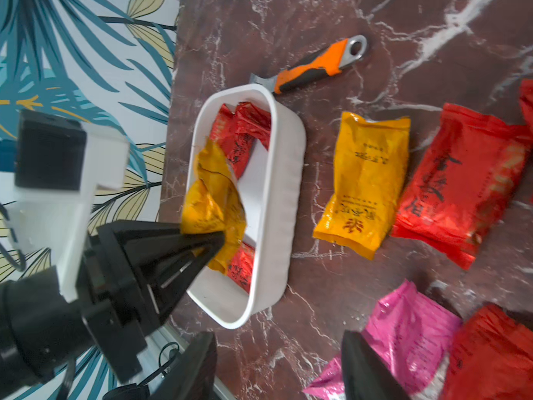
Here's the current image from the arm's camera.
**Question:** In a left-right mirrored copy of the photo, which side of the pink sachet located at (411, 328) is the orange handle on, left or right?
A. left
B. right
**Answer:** B

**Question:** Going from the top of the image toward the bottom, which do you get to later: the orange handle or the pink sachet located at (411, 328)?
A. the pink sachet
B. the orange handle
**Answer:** A

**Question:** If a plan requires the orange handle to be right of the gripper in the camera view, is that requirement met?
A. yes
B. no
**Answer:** A

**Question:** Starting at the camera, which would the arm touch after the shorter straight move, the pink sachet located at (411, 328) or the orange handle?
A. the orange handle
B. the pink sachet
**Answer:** B

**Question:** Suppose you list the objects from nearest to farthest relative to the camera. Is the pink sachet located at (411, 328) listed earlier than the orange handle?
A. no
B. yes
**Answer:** B

